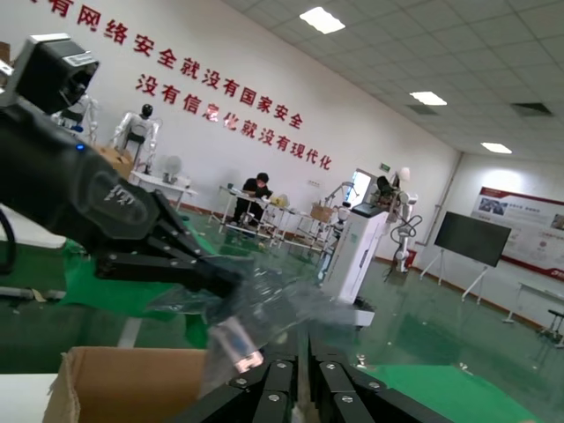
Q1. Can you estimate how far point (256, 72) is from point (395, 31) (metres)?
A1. ~2.790 m.

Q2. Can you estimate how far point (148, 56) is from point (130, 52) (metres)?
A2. ~0.287 m.

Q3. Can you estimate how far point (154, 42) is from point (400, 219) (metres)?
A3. ~5.329 m.

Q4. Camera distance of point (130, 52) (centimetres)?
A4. ~588.8 cm.

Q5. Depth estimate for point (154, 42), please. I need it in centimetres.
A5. ~600.3 cm.

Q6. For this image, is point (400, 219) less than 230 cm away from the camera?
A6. No.

